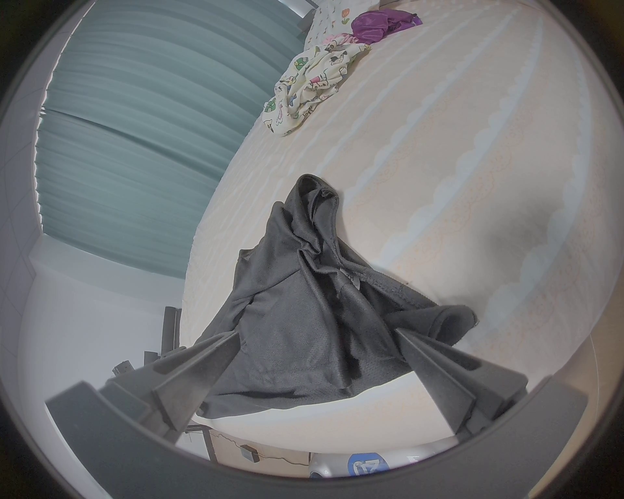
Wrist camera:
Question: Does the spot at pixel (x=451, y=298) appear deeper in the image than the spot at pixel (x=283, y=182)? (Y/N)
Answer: N

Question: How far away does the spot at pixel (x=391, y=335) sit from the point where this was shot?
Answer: approx. 8.8 cm

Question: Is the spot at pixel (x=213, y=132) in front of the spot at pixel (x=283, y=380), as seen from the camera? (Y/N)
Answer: N

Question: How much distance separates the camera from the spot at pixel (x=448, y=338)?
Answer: approx. 7.1 cm

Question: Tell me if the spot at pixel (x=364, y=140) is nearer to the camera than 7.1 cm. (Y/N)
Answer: N

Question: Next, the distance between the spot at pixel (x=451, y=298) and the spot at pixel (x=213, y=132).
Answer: approx. 173.4 cm

